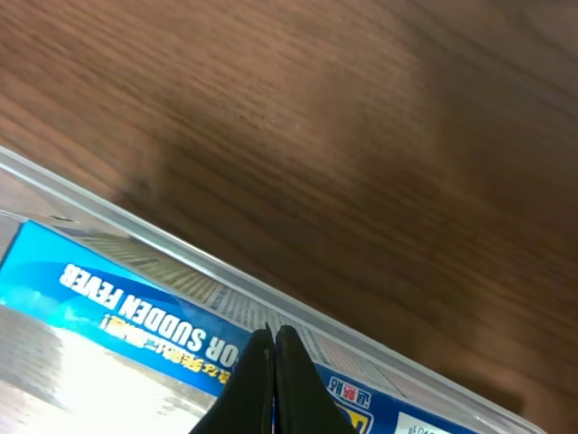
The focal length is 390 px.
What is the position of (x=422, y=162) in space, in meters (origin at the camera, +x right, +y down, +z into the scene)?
(0.077, -0.032, 0.230)

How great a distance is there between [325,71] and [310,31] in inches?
1.01

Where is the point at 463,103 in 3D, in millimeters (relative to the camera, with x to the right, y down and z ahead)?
(103, -67, 234)

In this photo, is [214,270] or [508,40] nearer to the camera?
[214,270]

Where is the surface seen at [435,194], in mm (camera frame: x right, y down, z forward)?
(85, -13, 230)

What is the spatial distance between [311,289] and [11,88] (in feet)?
0.67

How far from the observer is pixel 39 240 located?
4.31 inches

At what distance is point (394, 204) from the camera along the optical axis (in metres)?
0.23

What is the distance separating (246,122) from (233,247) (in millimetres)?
72

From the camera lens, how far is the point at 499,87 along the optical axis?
237 millimetres

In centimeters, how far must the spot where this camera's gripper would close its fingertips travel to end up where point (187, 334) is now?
2.9

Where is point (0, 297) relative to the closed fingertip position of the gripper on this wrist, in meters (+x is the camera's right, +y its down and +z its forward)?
(-0.078, -0.012, 0.012)

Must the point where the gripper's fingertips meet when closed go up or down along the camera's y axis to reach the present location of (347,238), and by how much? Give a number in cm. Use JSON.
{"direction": "up", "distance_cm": 2.2}

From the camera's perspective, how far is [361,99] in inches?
9.04

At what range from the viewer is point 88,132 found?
0.709 feet

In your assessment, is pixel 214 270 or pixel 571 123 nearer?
pixel 214 270

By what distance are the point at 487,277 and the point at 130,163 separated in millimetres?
214

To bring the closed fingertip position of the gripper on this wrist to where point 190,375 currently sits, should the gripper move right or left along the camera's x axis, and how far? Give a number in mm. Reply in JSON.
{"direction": "left", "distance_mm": 24}

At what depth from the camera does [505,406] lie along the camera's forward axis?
0.23m

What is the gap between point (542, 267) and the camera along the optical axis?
23.2 centimetres

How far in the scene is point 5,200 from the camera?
0.689ft

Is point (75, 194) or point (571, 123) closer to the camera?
point (75, 194)

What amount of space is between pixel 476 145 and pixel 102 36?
227mm

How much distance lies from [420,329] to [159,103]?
0.647 ft

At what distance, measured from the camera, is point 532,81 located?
0.783 feet
